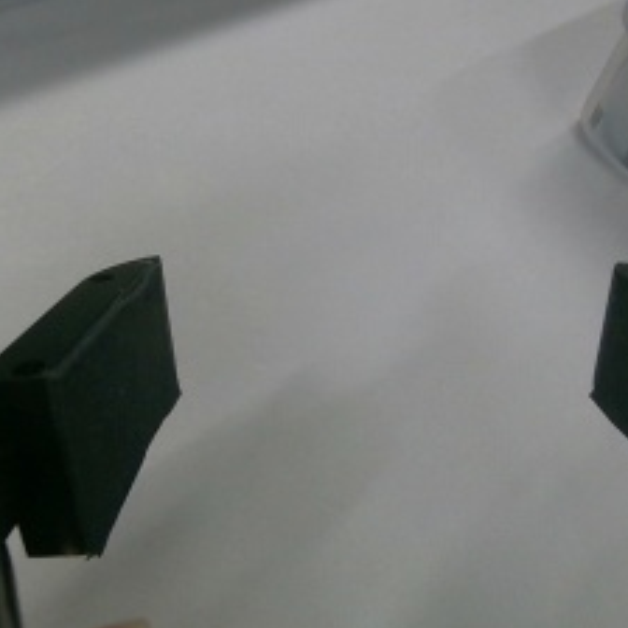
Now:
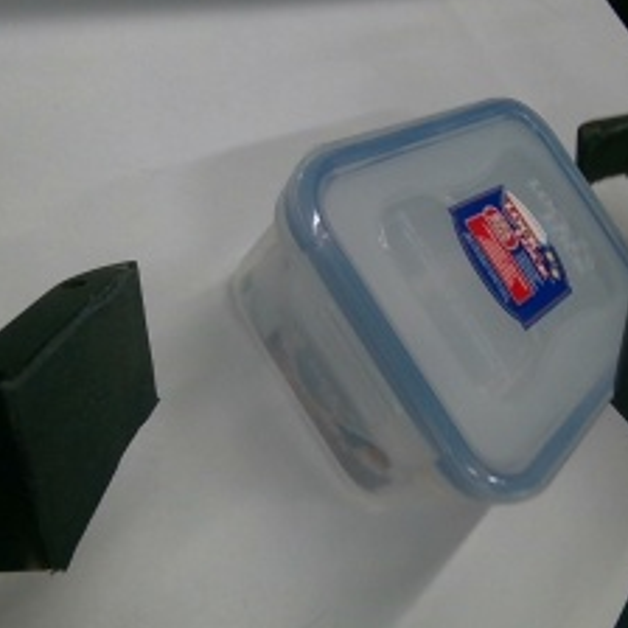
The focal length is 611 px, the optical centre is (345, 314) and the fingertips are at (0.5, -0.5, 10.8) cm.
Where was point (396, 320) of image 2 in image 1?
out of view
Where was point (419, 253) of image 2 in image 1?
out of view
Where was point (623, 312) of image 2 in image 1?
out of view
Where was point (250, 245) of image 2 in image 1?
[594, 81]
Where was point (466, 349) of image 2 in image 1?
out of view
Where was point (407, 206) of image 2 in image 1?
out of view
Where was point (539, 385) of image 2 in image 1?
out of view
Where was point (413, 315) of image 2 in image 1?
out of view
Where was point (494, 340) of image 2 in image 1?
out of view
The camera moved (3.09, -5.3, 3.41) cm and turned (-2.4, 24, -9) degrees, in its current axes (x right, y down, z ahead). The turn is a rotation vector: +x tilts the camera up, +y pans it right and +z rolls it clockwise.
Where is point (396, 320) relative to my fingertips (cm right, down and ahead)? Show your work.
Same point in image 1: out of view, so can't triangulate
Depth by eye: about 13.0 cm
Right of the camera = (x - centre x) * depth / focal length = (396 - 345) * 13.0 / 611 = 1.1 cm
Down from the camera = (y - centre y) * depth / focal length = (320 - 314) * 13.0 / 611 = 0.1 cm
From the fingertips = (right, down, depth) - fingertips = (1.1, 0.1, 13.0) - (0.5, -0.5, 10.8) = (0.6, 0.6, 2.2) cm
Would closing now pinch that exact spot? no
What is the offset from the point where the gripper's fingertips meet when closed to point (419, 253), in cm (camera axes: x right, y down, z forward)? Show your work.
Same point in image 1: out of view, so can't triangulate
Depth by eye: about 14.1 cm
Right of the camera = (x - centre x) * depth / focal length = (419 - 345) * 14.1 / 611 = 1.7 cm
Down from the camera = (y - centre y) * depth / focal length = (253 - 314) * 14.1 / 611 = -1.4 cm
From the fingertips = (right, down, depth) - fingertips = (1.7, -1.4, 14.1) - (0.5, -0.5, 10.8) = (1.2, -0.9, 3.3) cm
Would closing now pinch that exact spot? no
